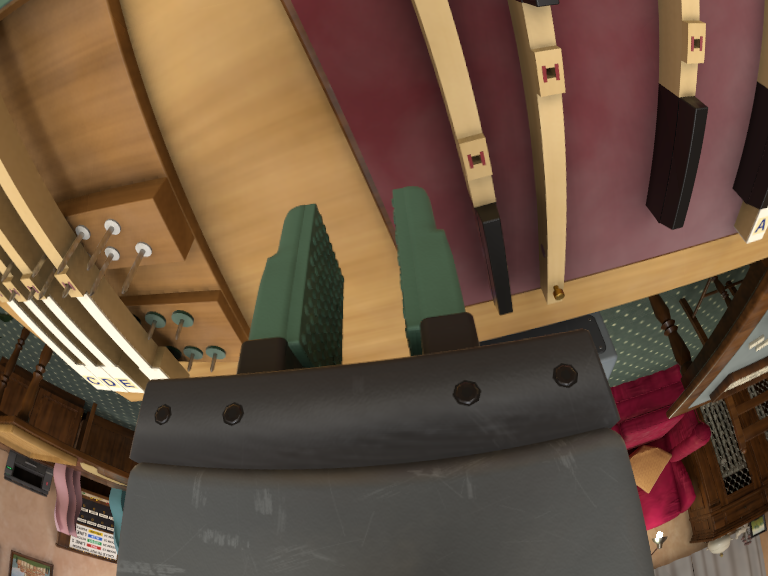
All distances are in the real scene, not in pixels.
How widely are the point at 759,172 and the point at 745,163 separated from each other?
0.016m

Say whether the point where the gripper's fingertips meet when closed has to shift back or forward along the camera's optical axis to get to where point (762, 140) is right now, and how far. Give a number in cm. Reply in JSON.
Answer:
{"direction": "forward", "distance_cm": 2.5}

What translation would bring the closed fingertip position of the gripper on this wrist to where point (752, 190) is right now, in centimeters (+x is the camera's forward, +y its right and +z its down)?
(5.3, 27.9, -5.5)

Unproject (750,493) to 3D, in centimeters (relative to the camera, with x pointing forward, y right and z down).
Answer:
(183.7, 313.1, 175.5)

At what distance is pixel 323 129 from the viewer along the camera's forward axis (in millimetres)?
193

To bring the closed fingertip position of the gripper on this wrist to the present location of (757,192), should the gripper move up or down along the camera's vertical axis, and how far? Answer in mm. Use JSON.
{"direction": "up", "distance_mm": 53}

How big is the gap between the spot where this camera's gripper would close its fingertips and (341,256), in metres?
0.139

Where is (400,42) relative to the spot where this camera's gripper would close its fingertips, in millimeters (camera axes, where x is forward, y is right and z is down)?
(21, 14, -96)

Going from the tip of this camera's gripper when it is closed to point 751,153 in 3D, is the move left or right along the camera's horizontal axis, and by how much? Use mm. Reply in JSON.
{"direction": "right", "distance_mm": 270}

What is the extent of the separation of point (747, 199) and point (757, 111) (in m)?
0.071

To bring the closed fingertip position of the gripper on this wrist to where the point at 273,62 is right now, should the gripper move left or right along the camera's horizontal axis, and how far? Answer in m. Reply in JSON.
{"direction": "left", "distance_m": 0.048}

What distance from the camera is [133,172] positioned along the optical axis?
0.614 feet

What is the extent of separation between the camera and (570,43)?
0.147 m

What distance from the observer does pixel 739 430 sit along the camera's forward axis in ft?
3.955

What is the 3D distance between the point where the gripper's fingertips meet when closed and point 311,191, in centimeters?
10.9

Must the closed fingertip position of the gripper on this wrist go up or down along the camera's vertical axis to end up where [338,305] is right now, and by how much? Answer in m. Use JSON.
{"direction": "down", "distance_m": 0.023}

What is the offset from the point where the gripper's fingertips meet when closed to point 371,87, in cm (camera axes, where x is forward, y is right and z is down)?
(3.8, 0.0, -8.1)

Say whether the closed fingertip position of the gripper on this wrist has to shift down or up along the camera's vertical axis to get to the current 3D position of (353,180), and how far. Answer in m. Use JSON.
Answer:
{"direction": "up", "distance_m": 0.047}

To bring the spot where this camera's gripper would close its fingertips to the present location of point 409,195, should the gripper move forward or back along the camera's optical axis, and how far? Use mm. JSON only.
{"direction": "back", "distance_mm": 21}
